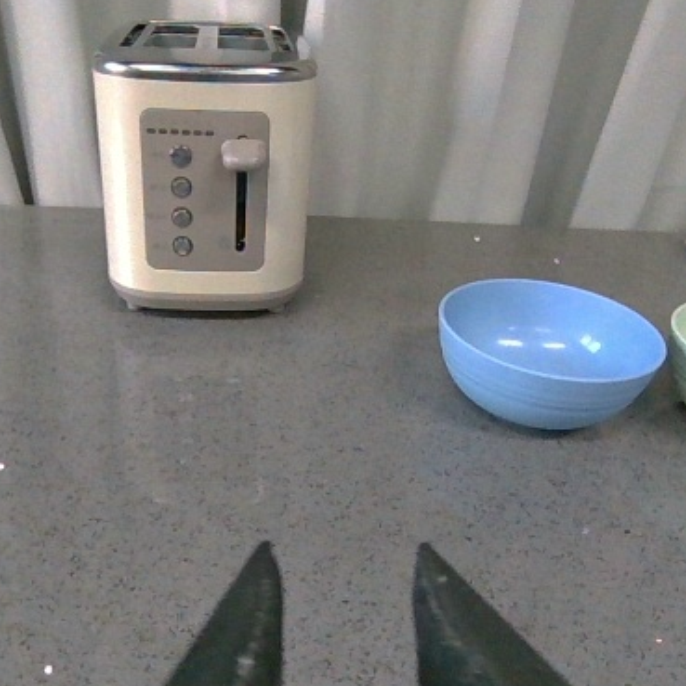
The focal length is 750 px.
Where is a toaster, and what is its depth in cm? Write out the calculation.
Location: (203, 103)
Endpoints: (101, 165), (309, 165)
Apparent size = 309 - 101 = 208 px
True size ~ 14.4 cm
Depth = focal length * true size / apparent size = 750 * 14.4 / 208 = 51.9 cm
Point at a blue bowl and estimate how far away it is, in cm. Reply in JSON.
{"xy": [551, 356], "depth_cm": 50.7}
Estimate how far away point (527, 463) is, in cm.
42.9
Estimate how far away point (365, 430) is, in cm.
45.4
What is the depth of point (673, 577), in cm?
35.6
